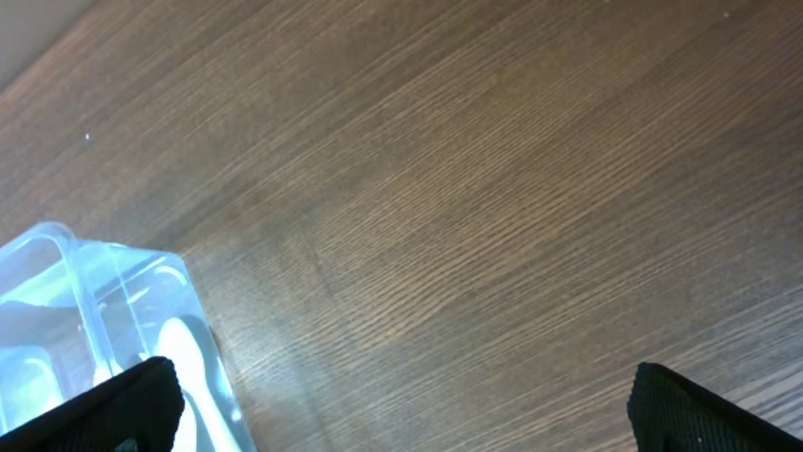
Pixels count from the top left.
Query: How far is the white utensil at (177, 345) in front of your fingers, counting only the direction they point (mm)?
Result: 188 mm
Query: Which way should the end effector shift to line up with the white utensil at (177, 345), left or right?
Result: left
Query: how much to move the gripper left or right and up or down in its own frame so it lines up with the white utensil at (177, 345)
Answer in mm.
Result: left 164 mm, then down 152 mm
